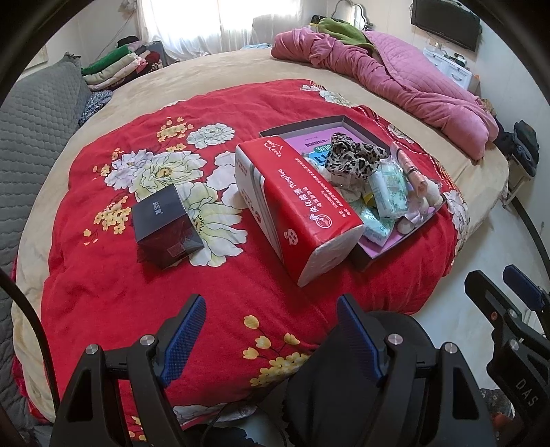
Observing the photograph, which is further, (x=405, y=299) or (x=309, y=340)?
(x=405, y=299)

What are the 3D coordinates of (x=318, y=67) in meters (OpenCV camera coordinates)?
(0.229, -0.877, 0.790)

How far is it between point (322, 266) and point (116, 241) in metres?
0.317

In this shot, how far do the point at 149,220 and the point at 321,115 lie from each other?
46.0cm

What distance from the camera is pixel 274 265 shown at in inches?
10.35

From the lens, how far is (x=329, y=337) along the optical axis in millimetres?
233

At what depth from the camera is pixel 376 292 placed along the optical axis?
25.8 cm

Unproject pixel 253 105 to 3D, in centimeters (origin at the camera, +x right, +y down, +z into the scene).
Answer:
(-5.4, -36.9, 49.3)

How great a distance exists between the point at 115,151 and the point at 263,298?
0.548 meters

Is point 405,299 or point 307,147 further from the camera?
point 307,147

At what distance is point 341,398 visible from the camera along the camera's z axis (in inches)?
7.13

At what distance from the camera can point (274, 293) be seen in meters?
0.246

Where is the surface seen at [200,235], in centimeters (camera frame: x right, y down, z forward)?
(-10.6, -0.7, 29.7)

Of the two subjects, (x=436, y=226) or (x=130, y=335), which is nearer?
(x=130, y=335)

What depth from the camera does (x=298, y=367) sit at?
0.768 feet

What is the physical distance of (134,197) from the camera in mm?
329

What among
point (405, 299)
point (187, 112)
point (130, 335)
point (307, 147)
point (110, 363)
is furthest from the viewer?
point (187, 112)

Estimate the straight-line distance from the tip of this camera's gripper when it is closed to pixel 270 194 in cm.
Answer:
12.0

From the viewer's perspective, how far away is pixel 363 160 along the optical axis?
0.717ft

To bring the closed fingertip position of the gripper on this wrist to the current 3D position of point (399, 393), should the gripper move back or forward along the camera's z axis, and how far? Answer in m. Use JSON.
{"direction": "back", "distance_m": 0.087}

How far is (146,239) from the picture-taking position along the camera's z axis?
0.220 metres

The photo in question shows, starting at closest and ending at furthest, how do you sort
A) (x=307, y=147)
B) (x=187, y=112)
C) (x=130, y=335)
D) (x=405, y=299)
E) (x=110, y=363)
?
1. (x=110, y=363)
2. (x=130, y=335)
3. (x=405, y=299)
4. (x=307, y=147)
5. (x=187, y=112)

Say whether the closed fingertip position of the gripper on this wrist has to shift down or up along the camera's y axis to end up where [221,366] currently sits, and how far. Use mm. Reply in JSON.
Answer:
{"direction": "down", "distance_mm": 109}

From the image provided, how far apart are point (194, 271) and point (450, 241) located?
431 millimetres

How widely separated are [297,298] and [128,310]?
0.749ft

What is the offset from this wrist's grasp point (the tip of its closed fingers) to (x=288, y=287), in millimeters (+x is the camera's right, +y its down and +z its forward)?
(19, 22, 120)

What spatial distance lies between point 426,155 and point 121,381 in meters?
0.704
